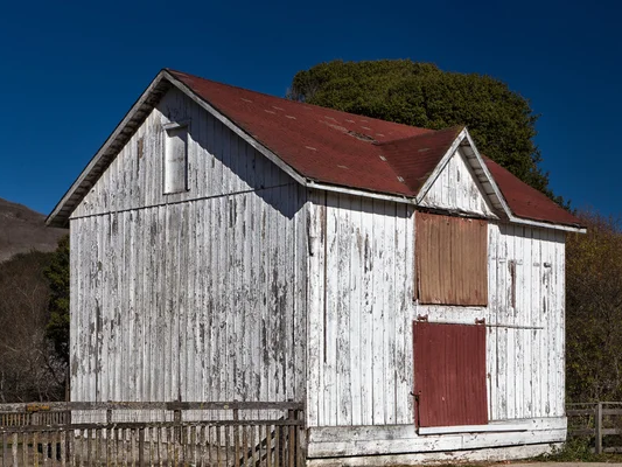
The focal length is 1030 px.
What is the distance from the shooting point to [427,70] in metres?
48.7

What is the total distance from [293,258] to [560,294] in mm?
8333

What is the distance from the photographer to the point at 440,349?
20245 millimetres

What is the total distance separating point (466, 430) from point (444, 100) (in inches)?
876

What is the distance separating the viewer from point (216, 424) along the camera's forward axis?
16.5m

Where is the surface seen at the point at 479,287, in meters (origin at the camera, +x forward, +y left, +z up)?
(21.38, -3.48, -1.12)

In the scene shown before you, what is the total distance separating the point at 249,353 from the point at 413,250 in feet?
12.4

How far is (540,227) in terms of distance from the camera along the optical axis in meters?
23.1

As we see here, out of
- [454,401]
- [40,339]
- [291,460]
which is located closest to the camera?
[291,460]

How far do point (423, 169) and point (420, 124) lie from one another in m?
21.1

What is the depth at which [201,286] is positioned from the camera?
782 inches

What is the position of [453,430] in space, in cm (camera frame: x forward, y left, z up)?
(2029, -280, -387)

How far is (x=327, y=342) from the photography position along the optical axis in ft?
59.5

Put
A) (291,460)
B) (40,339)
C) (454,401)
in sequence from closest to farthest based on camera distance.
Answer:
1. (291,460)
2. (454,401)
3. (40,339)

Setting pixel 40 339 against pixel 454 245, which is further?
pixel 40 339

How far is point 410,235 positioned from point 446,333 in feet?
7.12

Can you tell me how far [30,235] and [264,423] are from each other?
2305 inches

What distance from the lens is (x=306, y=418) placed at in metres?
17.6

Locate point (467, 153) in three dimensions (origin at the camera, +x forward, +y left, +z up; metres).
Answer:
(20.93, -3.17, 1.62)

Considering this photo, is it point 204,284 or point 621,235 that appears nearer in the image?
point 204,284

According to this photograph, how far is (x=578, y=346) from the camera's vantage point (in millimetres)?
28563

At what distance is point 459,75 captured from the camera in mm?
41794

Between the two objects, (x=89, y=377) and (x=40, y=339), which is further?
(x=40, y=339)
